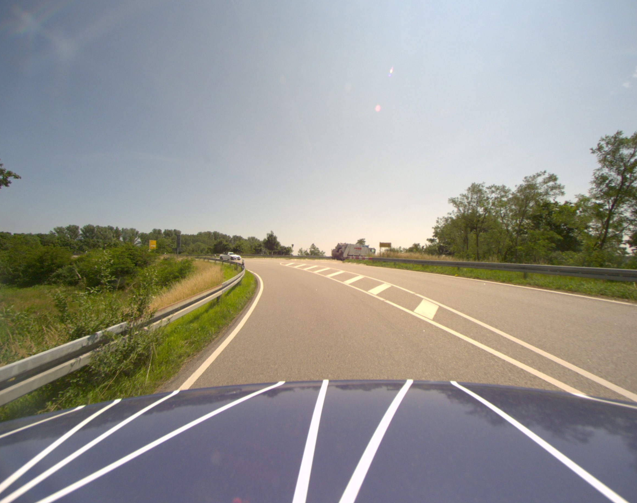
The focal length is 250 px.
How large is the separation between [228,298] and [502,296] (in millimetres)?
9243

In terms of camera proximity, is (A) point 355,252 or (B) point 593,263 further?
(A) point 355,252

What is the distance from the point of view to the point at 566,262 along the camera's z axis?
12541 millimetres

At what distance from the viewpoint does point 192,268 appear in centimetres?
2590

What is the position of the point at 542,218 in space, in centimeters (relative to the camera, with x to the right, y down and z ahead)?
(1561, -228, 1678)

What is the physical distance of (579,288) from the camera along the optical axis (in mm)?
7278

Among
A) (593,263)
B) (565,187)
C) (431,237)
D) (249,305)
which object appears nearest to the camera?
(249,305)

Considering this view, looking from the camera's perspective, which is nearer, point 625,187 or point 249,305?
point 249,305

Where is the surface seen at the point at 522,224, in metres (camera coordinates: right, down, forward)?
(14.95, -1.93, 17.69)

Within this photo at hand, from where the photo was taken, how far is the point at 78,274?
40678 mm

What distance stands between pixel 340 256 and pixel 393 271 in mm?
28818

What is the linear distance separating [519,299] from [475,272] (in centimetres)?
668

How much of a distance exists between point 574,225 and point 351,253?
3465 cm

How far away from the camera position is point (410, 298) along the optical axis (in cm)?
824

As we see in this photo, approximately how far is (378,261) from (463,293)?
14937 millimetres

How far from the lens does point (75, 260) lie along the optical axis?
44.9 meters

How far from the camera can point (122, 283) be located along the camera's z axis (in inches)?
1437

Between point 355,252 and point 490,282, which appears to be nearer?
point 490,282

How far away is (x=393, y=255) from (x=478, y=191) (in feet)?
30.4

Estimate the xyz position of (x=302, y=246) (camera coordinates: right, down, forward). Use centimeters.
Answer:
(-444, -121, 7315)

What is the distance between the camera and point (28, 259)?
136ft

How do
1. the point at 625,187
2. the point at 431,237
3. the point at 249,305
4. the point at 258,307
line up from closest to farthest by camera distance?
the point at 258,307
the point at 249,305
the point at 625,187
the point at 431,237

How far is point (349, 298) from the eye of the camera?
875 cm
